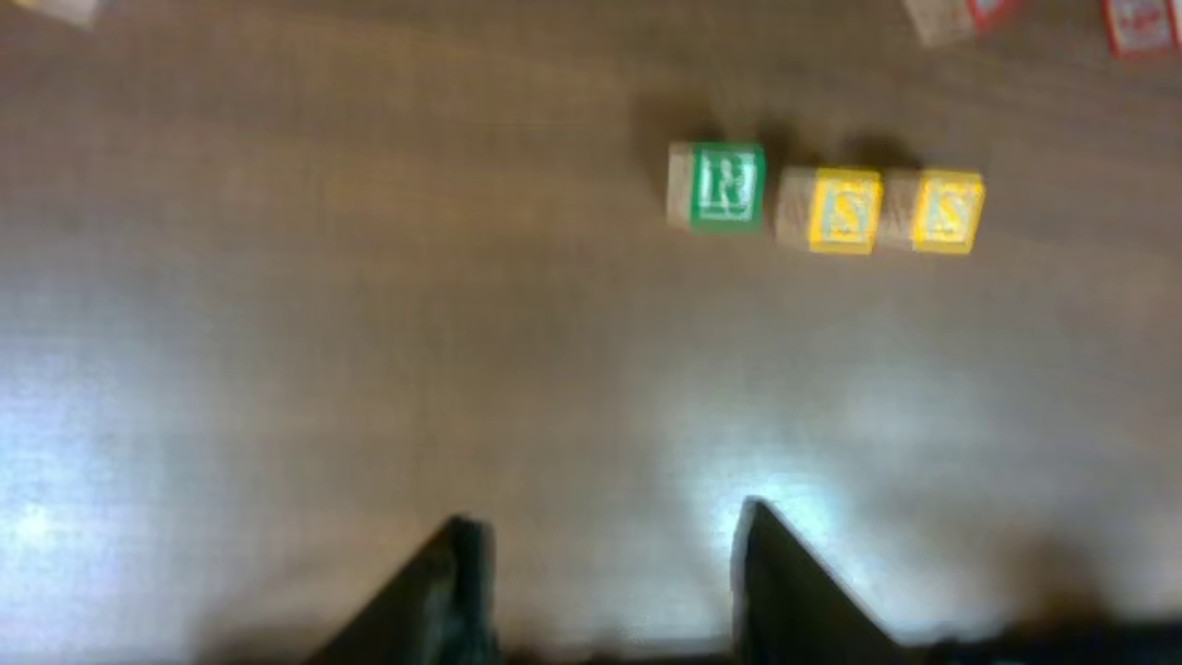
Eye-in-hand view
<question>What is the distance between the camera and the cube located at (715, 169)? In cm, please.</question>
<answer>Estimated at 24.6 centimeters.</answer>
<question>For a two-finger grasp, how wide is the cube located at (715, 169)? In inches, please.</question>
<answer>I'd estimate 1.6 inches.</answer>
